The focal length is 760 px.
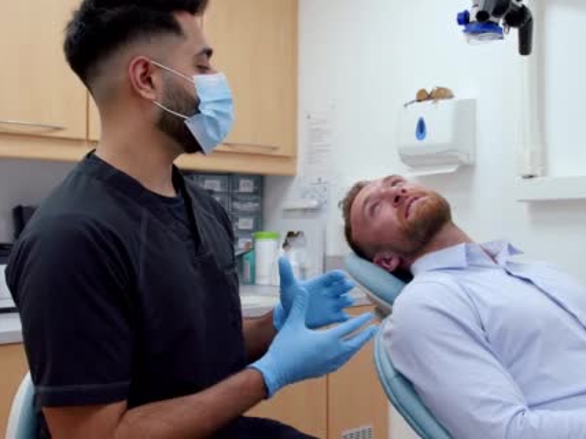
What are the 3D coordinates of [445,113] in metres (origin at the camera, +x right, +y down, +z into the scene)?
(0.47, -0.33, 2.34)

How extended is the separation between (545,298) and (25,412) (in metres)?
0.93

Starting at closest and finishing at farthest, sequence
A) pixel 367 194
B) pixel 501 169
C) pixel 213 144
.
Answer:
pixel 213 144 → pixel 367 194 → pixel 501 169

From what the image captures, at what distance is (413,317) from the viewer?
1304 mm

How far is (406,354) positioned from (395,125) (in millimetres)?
1449

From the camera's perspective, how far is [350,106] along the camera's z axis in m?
2.81

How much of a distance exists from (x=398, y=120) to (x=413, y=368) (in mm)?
1380

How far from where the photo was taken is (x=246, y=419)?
4.46 feet

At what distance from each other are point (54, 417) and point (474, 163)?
5.41ft

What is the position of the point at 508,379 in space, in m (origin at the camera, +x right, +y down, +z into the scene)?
(0.35, 0.26, 1.24)

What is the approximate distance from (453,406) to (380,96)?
1661 millimetres

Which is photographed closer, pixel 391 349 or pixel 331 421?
pixel 391 349

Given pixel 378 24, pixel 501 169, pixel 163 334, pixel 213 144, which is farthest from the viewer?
pixel 378 24

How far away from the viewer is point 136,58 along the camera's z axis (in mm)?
1276

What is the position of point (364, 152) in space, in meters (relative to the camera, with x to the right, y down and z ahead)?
(0.26, -0.24, 2.76)

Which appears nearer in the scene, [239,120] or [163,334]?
[163,334]

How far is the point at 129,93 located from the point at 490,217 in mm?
1383

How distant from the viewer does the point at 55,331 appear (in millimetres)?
1053

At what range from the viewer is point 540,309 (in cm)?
138

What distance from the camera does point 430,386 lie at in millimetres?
1244

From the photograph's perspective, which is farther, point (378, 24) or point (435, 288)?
point (378, 24)

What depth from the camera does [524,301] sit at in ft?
4.56

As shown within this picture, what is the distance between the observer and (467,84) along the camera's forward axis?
240 centimetres
